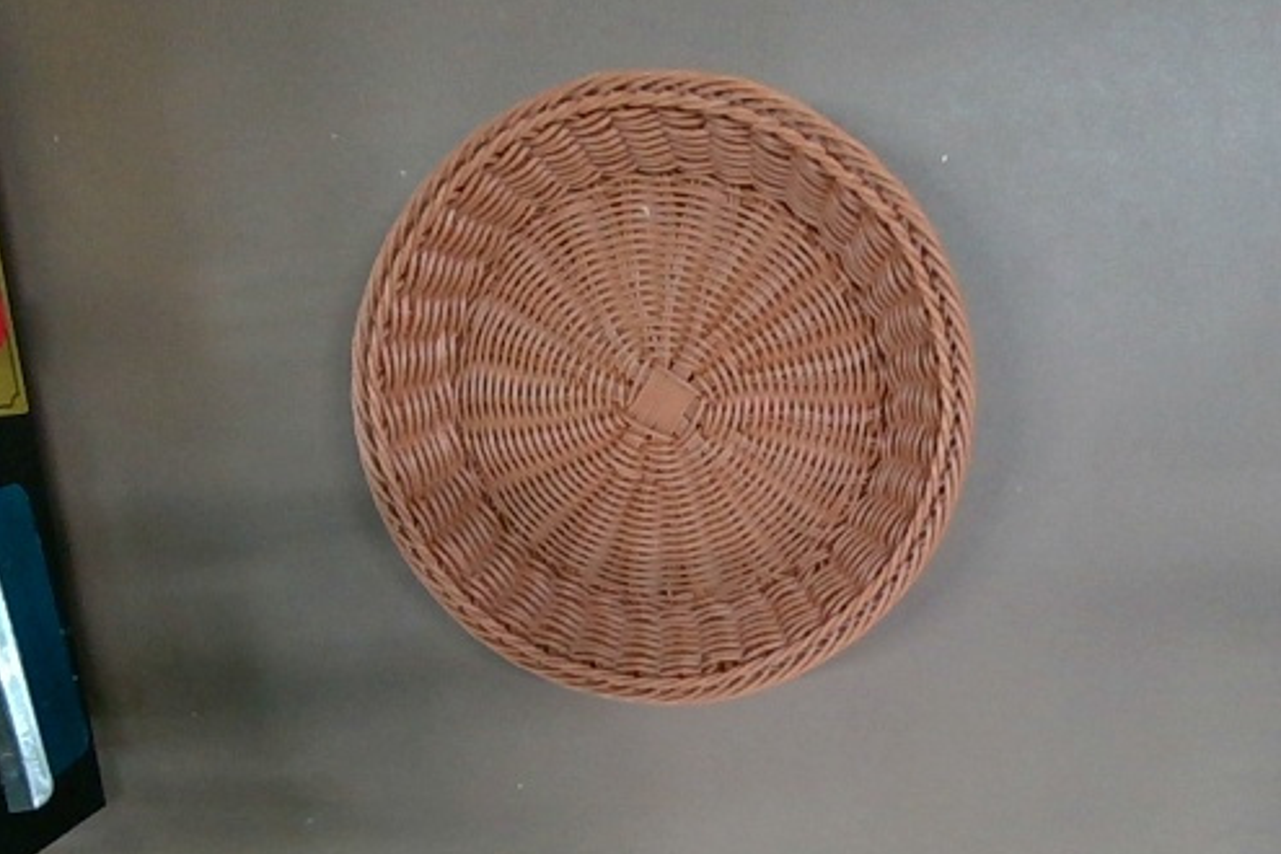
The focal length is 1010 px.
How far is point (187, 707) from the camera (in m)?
0.591
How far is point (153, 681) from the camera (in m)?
0.588
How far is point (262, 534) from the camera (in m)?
0.557
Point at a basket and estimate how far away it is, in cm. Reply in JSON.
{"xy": [663, 376], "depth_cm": 50.1}
